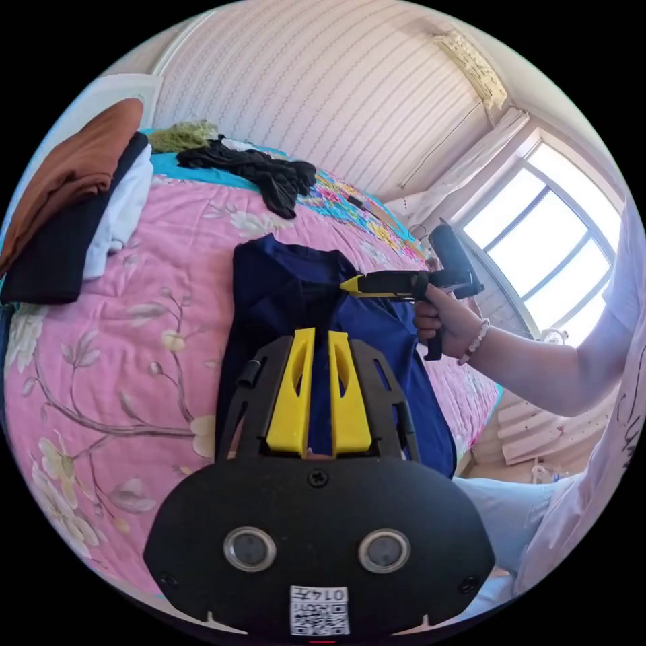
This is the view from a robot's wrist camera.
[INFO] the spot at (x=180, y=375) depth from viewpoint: 16.9cm
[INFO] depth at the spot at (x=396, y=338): 42.7cm
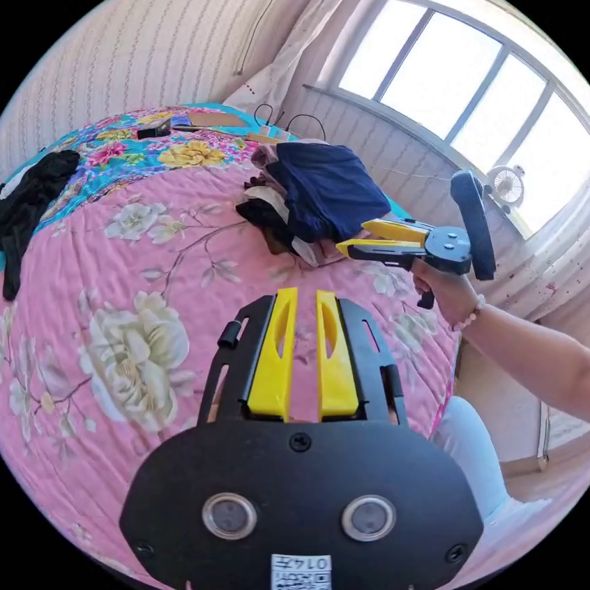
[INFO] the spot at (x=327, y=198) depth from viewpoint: 36.7cm
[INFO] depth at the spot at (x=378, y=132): 104.3cm
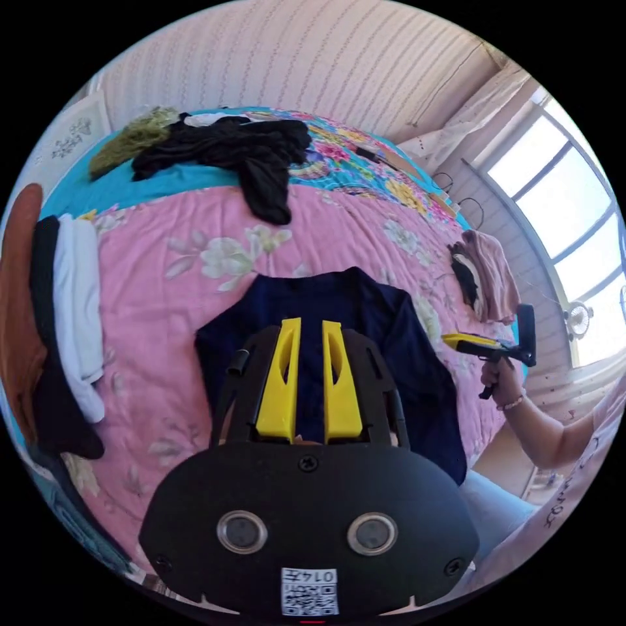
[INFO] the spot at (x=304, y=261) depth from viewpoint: 32.6cm
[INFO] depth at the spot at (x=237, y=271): 27.6cm
